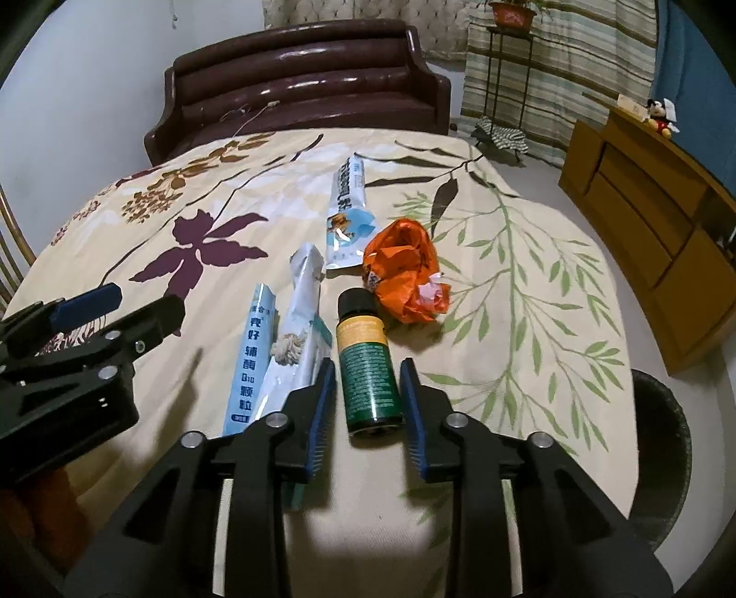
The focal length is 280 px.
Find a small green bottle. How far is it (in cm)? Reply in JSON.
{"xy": [368, 368], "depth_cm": 11.3}
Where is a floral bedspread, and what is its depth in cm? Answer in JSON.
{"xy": [506, 321], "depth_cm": 14.6}
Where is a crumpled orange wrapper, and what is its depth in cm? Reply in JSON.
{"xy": [405, 271], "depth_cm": 13.7}
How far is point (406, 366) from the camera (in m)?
0.111
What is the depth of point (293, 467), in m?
0.061
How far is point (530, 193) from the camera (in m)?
1.359
